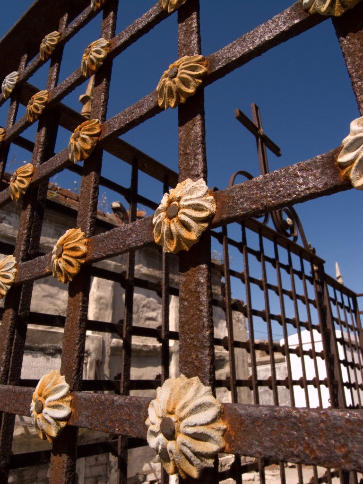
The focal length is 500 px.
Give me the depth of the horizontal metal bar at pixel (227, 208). Approx. 43.1cm.
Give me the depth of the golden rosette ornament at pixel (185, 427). Approx. 39.1cm.
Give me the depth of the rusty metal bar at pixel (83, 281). Approx. 53.9cm.
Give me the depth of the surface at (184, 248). Approx. 44.5cm.
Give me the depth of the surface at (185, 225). Approx. 44.5cm.
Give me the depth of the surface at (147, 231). Approx. 47.8cm.
